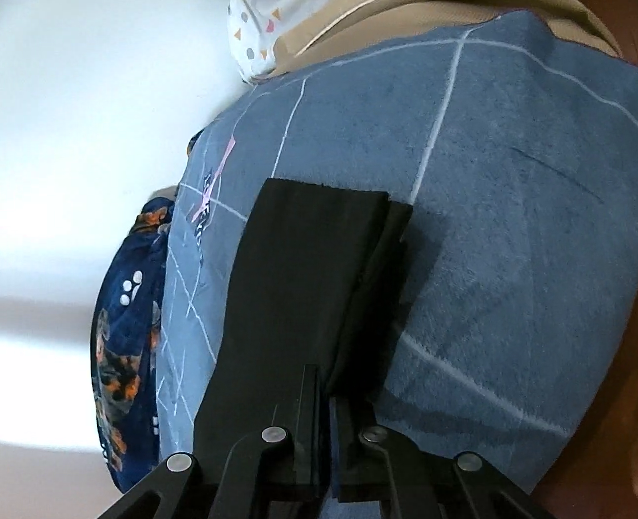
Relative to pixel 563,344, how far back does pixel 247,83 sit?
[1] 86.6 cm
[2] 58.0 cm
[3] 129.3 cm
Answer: 2
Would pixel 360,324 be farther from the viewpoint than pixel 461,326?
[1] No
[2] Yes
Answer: 2
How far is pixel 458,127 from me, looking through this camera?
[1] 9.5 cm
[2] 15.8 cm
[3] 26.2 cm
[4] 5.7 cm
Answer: 1
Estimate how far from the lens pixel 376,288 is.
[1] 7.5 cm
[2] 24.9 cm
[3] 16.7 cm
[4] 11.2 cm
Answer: 4
